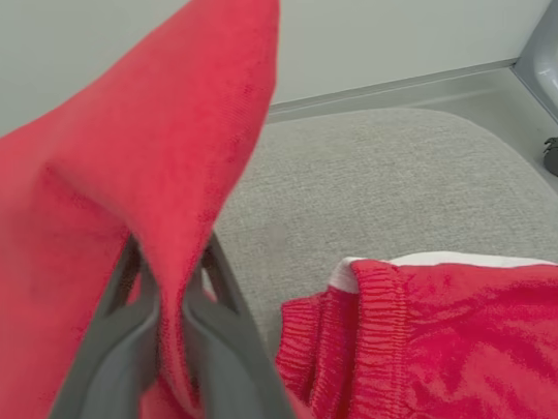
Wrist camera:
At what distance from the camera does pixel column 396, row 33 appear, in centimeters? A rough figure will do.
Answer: Roughly 75 cm from the viewpoint.
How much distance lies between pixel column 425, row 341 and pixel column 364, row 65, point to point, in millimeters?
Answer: 613 mm or so.
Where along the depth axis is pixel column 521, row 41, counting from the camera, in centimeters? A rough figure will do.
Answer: Pixel column 521, row 41 sits about 86 cm away.
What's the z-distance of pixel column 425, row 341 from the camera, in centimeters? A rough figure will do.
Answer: Its depth is about 23 cm.
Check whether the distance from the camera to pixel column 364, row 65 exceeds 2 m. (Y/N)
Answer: N
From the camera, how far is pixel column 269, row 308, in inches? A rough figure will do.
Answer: About 11 in.
